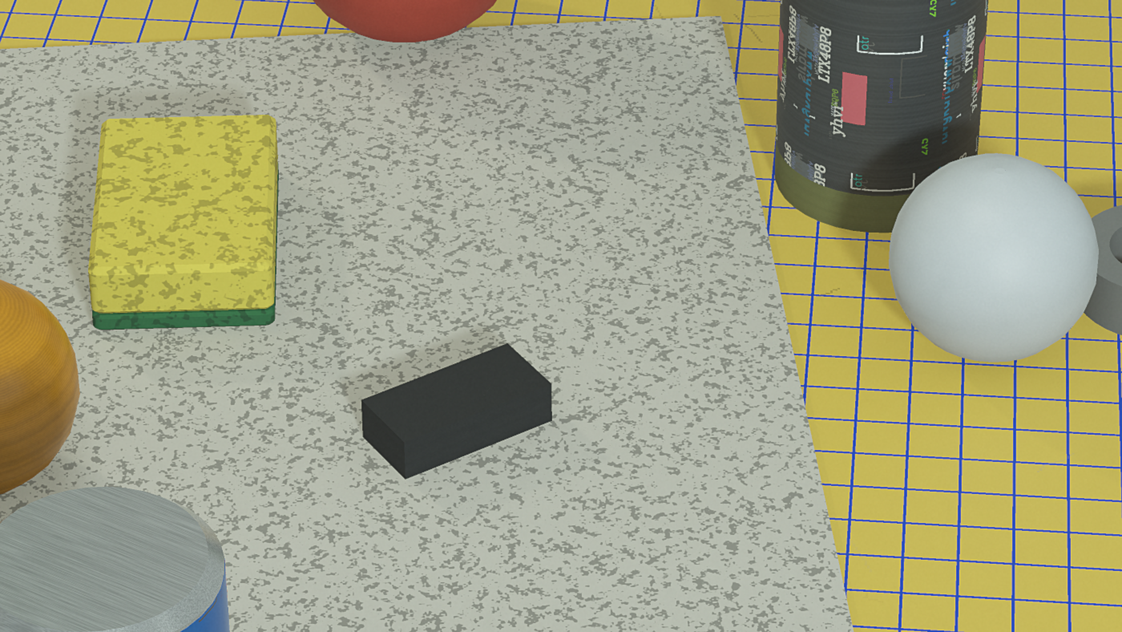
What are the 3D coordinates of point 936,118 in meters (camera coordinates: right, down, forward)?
(0.125, -0.066, 1.330)

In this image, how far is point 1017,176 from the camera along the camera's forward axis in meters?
1.261

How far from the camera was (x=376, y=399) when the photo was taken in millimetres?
1251

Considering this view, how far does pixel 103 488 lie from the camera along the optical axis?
104.2 cm

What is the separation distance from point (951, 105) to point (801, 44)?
54 millimetres

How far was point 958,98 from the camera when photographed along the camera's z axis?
1.332 metres

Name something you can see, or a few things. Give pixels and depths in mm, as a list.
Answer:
- block (456, 411): 1245 mm

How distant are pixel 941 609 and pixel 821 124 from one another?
8.21 inches

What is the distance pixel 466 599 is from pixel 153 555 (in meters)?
0.192

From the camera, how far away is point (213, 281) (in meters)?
1.294

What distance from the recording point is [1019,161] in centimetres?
127.0

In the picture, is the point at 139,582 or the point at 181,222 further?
the point at 181,222

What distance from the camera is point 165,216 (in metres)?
1.315

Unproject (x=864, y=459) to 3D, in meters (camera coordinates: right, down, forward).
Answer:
(0.095, 0.045, 1.252)

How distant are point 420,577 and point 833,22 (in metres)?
0.243

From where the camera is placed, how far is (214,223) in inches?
51.63

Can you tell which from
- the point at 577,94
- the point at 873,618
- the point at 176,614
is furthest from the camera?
the point at 577,94

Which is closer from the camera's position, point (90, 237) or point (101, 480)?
point (101, 480)
